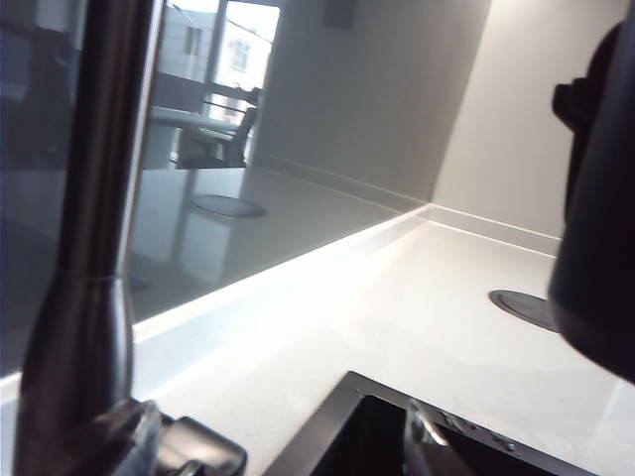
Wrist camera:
> Is the tool tip left of the brushed-steel faucet @ <94, 249>?
[1] Yes [2] No
2
> Would the hand remain short of the brushed-steel faucet @ <94, 249> following a 4cm forward move along its axis?
[1] Yes [2] No
1
